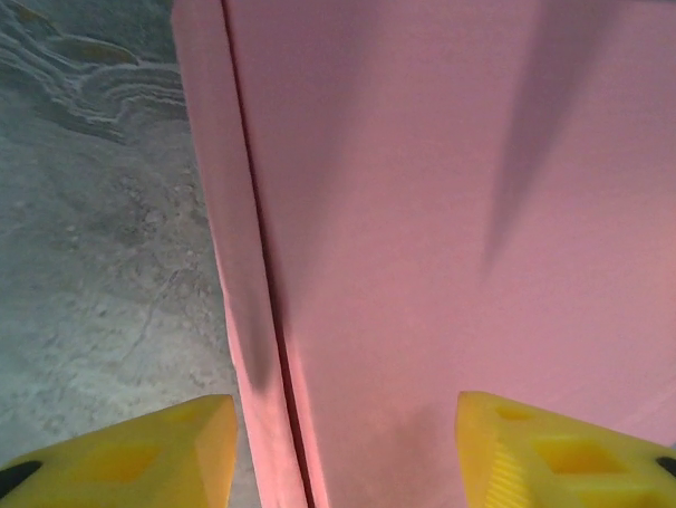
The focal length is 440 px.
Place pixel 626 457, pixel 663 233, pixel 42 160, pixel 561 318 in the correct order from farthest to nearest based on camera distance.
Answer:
pixel 663 233, pixel 561 318, pixel 42 160, pixel 626 457

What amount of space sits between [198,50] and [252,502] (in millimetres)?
118

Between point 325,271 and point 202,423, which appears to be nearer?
point 202,423

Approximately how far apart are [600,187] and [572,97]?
36 millimetres

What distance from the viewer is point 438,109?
5.00 inches

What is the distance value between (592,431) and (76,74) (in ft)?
0.407

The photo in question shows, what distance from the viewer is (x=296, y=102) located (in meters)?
0.108

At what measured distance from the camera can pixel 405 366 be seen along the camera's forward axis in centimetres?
13.0

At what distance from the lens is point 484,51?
5.22 inches

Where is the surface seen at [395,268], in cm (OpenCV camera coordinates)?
(1.6, 0.4, 12.5)

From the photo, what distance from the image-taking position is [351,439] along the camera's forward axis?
4.90 inches

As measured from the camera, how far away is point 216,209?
10.7cm

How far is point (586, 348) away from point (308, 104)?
0.464ft

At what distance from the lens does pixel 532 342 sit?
0.155m

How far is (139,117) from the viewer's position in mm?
103

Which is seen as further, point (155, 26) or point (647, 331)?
point (647, 331)

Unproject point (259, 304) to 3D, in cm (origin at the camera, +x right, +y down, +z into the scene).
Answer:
(-2.0, 1.3, 11.0)

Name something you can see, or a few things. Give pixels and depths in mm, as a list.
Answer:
- box (444, 208): 131 mm
